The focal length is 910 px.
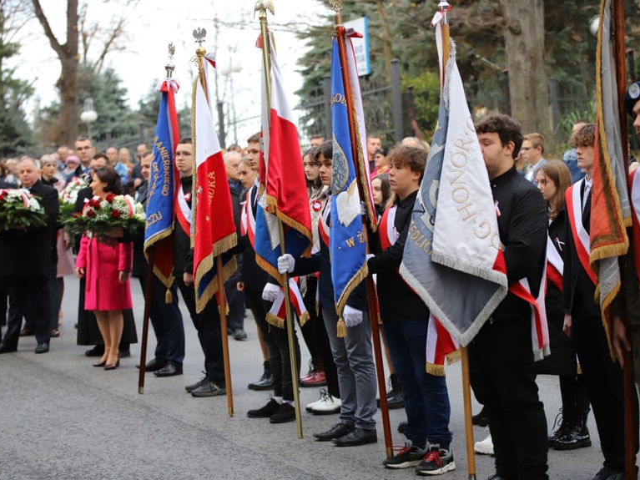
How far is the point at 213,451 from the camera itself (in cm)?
642

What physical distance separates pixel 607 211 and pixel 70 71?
987 inches

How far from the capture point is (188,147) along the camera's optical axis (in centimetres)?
856

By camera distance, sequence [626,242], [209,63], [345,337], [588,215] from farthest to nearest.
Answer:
[209,63]
[345,337]
[588,215]
[626,242]

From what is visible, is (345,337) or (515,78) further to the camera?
(515,78)

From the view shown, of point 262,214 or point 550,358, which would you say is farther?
point 262,214

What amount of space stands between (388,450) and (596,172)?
7.87ft

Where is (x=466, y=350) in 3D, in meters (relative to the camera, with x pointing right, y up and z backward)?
(0.81, -0.61, -5.02)

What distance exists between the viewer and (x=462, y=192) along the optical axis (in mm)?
4993

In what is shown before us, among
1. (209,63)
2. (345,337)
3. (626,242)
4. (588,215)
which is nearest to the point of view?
(626,242)

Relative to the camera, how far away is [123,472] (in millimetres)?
5966

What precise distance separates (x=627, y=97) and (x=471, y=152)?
0.95 metres

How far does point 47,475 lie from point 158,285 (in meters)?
3.67

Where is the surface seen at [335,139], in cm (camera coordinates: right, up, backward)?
(11, 68, -618)

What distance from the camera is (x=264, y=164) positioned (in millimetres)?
7259

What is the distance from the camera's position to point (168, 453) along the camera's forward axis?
6.38 metres

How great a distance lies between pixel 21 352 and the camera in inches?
430

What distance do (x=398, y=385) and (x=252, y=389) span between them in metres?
1.51

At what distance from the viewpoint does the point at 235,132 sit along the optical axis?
21179 millimetres

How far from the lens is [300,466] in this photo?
19.6ft

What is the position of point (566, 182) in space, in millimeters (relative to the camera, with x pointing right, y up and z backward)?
(1709, 398, -6295)

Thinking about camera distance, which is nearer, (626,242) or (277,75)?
(626,242)

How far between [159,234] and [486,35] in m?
16.6
